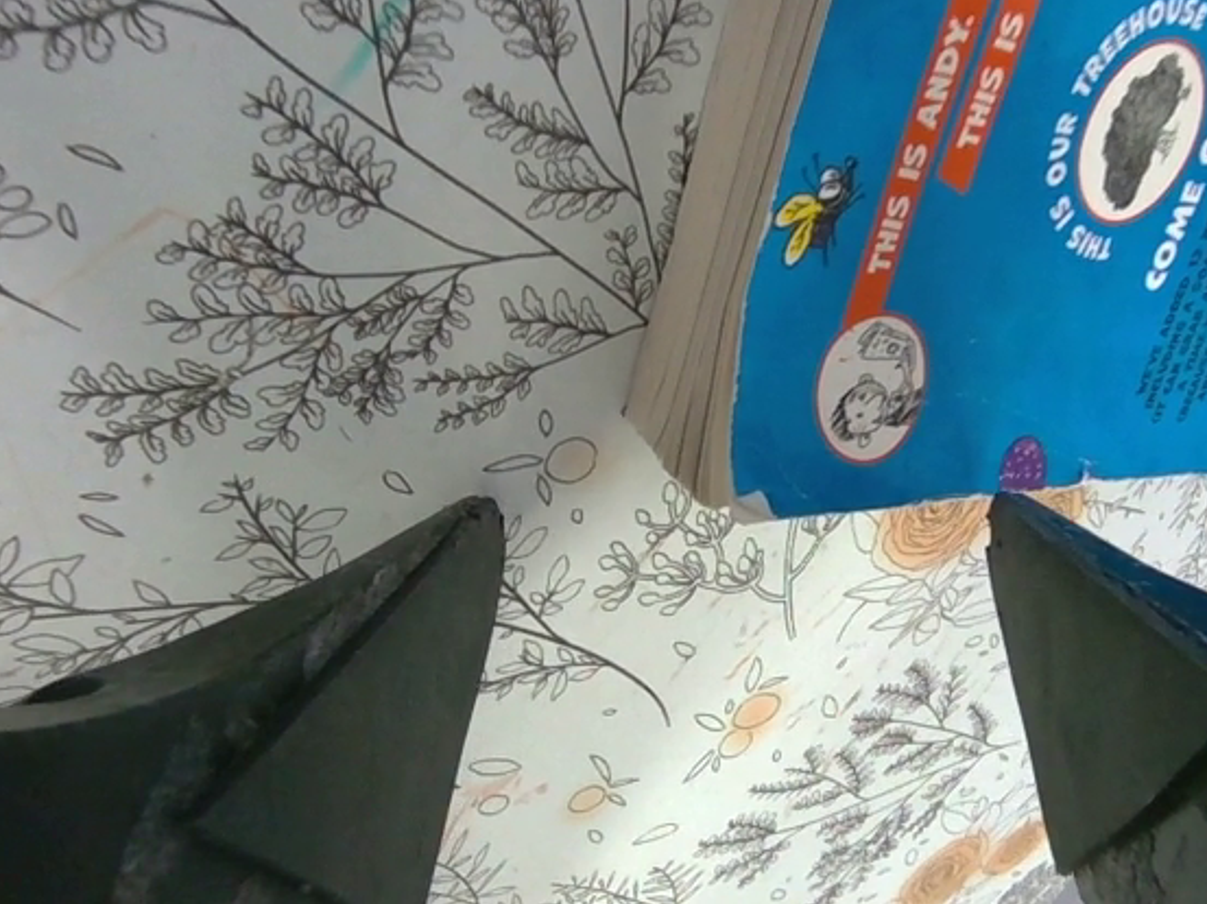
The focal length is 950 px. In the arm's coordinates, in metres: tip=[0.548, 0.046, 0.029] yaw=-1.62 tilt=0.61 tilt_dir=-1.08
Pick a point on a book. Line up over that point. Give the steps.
Book: pixel (1114, 101)
Going straight down, the gripper lands at: (741, 511)
Gap right in the picture ≈ 0.068 m
Gap up in the picture ≈ 0.053 m
Picture right, in the arm's axes = (cos(yaw), sin(yaw)) = (cos(-1.62), sin(-1.62)) = (-0.049, -0.999)
Picture up, in the arm's axes = (-sin(yaw), cos(yaw)) = (0.999, -0.049)
Move = gap right × picture right + gap up × picture up = 0.068 × (-0.049, -0.999) + 0.053 × (0.999, -0.049) = (0.050, -0.071) m
Target = tip + move = (0.548, 0.046) + (0.050, -0.071) = (0.598, -0.025) m
Length of the move = √(0.050² + (-0.071)²) = 0.087 m
Lined up to begin with (within 0.02 m)? 0.087 ≥ 0.02, so no
